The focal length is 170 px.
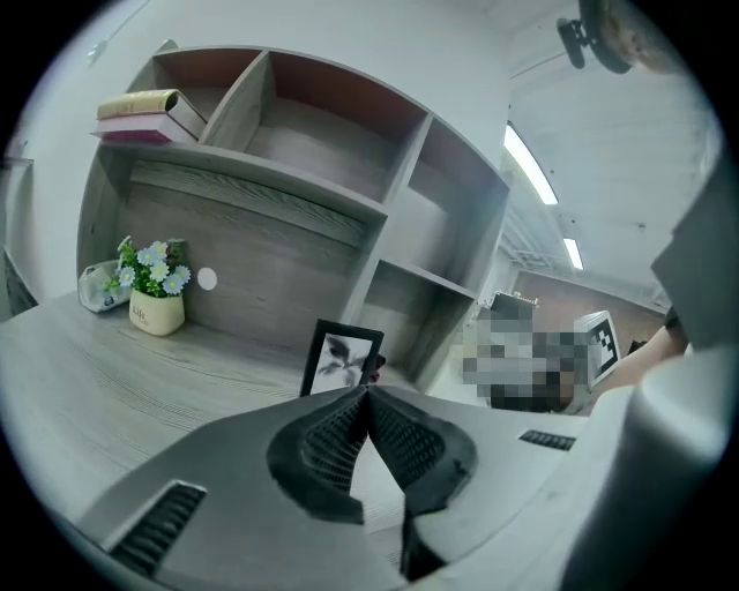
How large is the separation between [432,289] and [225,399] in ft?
1.69

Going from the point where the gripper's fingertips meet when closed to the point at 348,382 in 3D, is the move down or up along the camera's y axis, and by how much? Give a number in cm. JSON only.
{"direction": "down", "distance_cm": 10.1}

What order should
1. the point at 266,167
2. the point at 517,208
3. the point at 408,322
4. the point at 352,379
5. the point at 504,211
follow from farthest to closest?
the point at 517,208 → the point at 408,322 → the point at 504,211 → the point at 352,379 → the point at 266,167

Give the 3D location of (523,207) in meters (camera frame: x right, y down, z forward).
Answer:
(2.670, -1.542, 2.266)

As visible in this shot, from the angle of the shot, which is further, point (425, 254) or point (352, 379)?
point (425, 254)

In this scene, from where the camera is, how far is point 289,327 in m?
0.39

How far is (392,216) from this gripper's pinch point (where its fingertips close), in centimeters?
22.6

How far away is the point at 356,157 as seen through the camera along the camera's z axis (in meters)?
0.32

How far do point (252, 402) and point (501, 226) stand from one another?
60.4cm

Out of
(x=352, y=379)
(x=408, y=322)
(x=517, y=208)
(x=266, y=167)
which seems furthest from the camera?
(x=517, y=208)

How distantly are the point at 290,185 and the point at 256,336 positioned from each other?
0.34 metres

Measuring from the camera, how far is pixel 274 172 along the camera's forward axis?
196 mm

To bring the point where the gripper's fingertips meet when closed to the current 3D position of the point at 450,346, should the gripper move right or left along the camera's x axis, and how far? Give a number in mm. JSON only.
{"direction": "right", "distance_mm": 183}

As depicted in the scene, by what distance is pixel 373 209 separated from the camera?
9.62 inches

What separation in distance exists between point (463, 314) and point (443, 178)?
358 mm

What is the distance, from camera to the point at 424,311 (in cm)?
48.8

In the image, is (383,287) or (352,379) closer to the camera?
(352,379)

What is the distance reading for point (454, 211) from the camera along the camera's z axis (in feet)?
1.41

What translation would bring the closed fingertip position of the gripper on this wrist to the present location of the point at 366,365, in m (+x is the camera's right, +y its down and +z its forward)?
(-0.015, 0.071, 0.185)

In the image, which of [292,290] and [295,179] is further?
[292,290]

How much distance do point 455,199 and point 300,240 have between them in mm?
418

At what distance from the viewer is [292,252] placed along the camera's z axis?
0.34 m

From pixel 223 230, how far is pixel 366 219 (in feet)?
0.99

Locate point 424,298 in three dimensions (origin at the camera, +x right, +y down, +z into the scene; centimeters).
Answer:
(15.0, 0.9, 47.6)

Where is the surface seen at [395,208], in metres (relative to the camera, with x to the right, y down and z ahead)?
(0.038, -0.134, 0.250)

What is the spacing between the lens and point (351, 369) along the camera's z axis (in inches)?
11.22

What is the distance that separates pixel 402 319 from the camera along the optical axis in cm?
47.4
